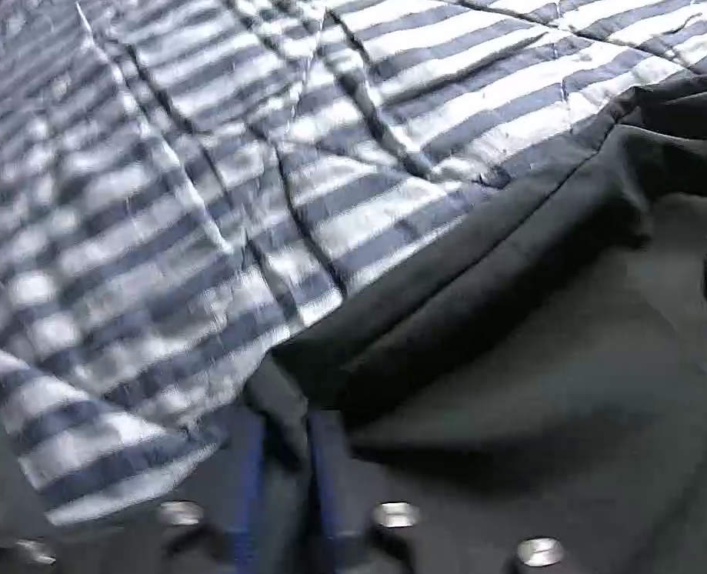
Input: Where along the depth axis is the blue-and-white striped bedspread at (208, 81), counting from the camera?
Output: 19.7 centimeters
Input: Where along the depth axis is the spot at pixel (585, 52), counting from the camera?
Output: 19.8 centimeters
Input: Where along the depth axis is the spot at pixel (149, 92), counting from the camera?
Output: 19.9 centimeters
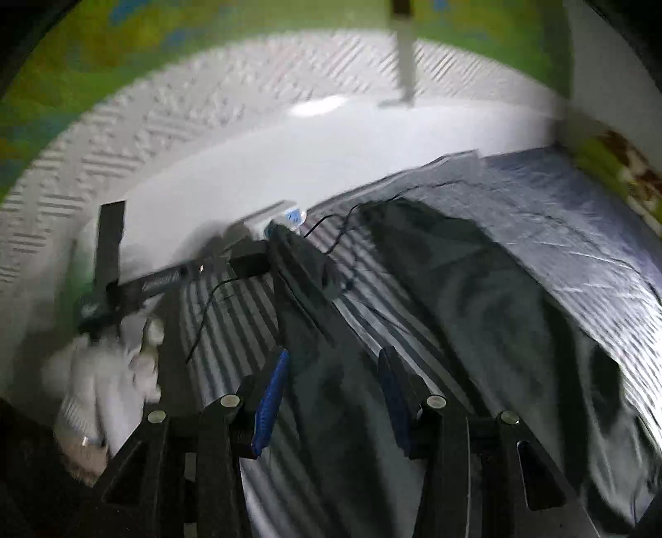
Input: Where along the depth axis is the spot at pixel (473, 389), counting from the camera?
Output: 24.0 centimeters
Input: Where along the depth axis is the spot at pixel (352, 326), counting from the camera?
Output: 32.1 centimeters
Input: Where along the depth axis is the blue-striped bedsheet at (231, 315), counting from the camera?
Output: 36.1 centimeters
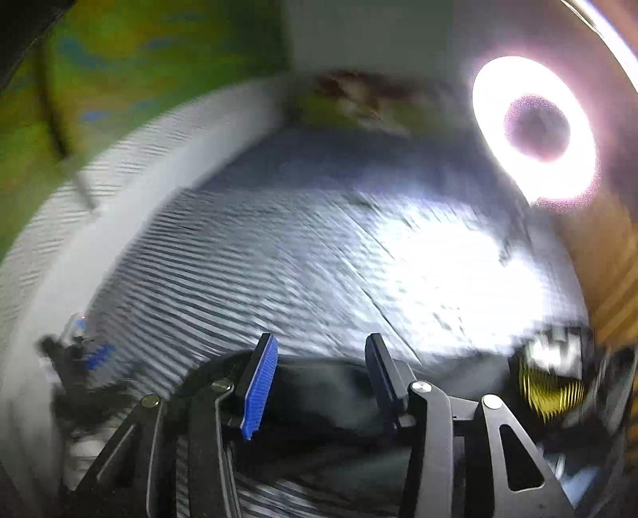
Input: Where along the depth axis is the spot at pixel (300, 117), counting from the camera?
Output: 121.4 centimeters
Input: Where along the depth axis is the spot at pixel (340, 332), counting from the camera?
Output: 41.3 centimeters
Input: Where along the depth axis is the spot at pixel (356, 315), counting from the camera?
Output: 43.0 centimeters
